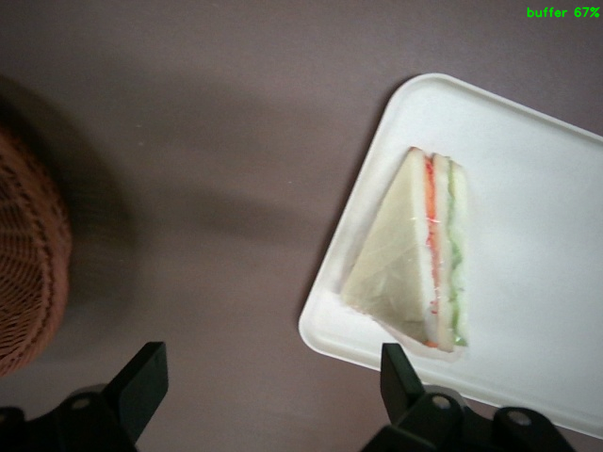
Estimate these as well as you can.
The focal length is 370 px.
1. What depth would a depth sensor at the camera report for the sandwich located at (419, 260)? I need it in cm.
24.9
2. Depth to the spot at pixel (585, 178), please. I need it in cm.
29.9
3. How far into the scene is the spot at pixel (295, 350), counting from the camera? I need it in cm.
37.5
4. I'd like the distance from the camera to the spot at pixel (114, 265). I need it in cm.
34.4
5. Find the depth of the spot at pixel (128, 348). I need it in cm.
38.0
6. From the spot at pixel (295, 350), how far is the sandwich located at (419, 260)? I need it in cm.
18.5
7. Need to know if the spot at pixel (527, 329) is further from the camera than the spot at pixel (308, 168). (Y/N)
Y
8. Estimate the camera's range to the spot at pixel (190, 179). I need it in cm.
31.2
